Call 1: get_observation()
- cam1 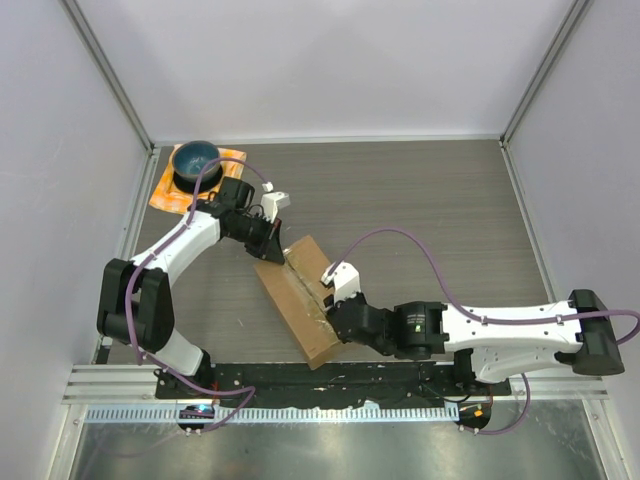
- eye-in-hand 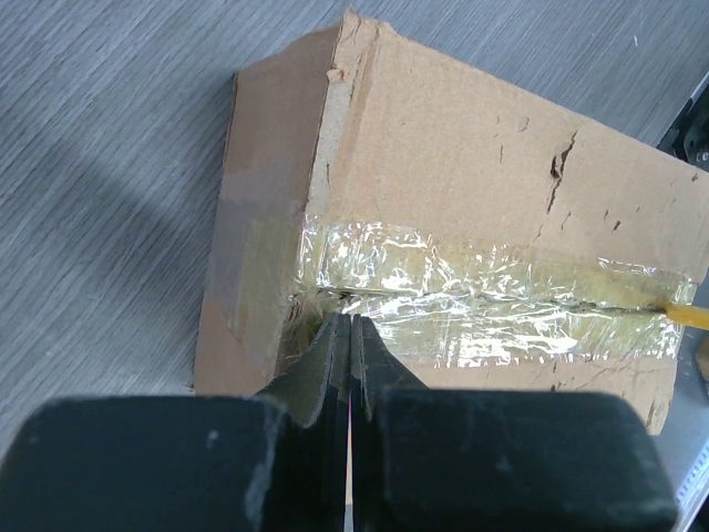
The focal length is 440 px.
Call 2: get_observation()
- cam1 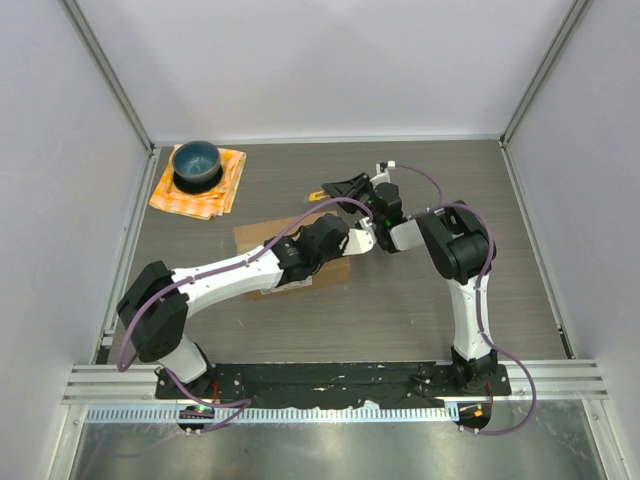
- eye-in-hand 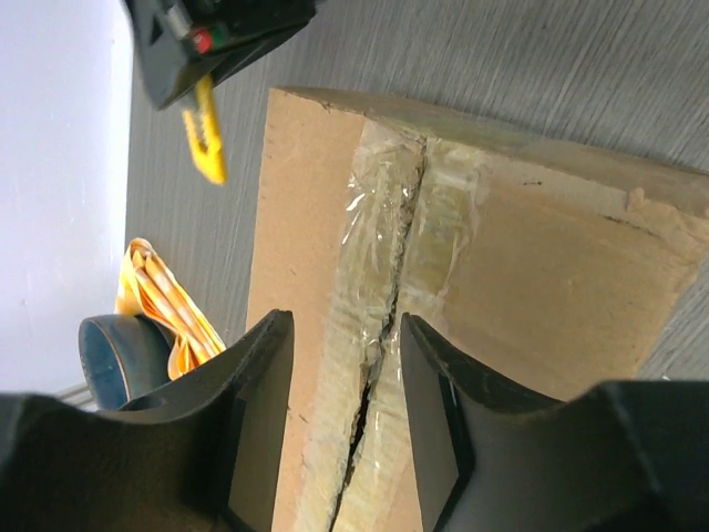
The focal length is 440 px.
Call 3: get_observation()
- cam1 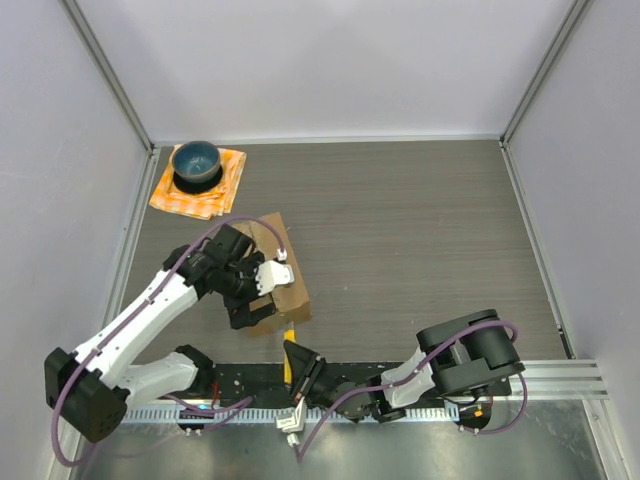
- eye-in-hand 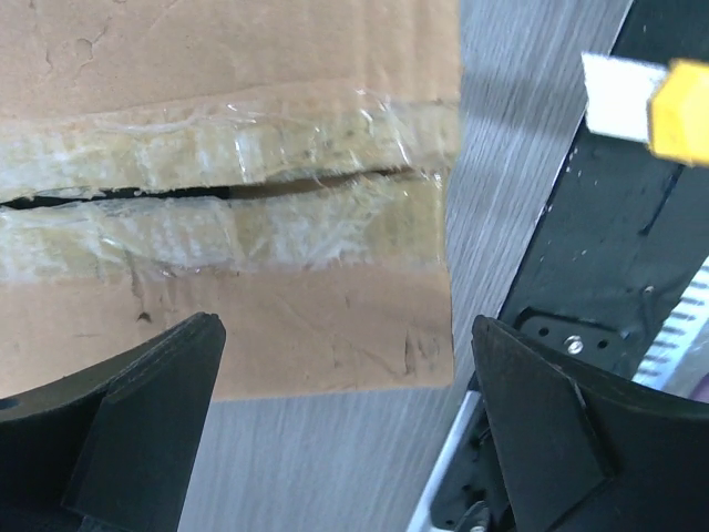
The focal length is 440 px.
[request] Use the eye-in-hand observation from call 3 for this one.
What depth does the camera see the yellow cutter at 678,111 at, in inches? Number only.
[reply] 4.3
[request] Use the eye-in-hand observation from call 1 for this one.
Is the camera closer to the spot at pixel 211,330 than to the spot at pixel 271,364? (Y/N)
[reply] N
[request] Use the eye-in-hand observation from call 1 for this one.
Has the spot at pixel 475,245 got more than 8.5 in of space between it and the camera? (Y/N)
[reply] N
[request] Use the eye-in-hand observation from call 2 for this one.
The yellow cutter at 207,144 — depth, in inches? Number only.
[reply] 9.2
